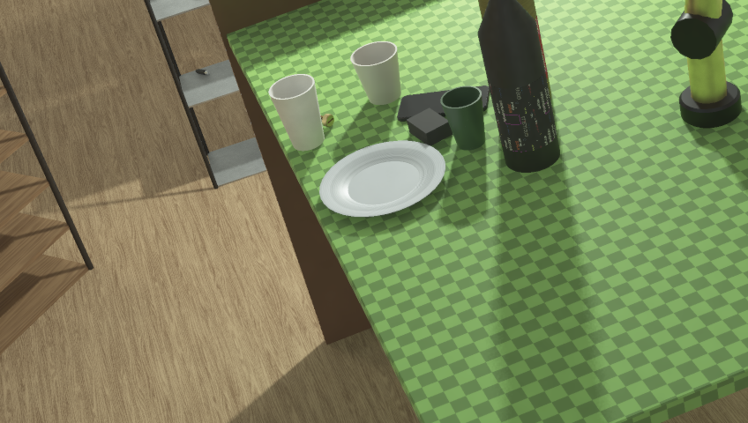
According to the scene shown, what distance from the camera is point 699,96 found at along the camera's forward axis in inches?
80.51

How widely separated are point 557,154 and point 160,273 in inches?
70.22

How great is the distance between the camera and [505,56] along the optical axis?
195.4 cm

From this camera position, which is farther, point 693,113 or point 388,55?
point 388,55

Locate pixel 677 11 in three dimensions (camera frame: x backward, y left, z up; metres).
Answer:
(-2.368, -0.541, 0.357)

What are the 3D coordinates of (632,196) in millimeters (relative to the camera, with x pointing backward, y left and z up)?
(-1959, -380, 21)

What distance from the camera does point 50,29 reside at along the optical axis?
512.4 centimetres

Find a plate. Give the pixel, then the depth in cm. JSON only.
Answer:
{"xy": [382, 178], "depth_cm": 214.9}

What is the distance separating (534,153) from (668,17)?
19.08 inches

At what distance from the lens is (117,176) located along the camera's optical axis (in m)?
4.093

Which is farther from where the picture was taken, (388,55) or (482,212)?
(388,55)

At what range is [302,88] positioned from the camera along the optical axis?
2.280 metres

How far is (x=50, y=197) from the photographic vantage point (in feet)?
13.404

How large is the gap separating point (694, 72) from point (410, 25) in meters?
0.697

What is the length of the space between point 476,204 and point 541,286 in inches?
9.39

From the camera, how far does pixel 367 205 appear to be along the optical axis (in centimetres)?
209.2

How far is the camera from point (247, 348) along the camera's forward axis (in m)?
3.267
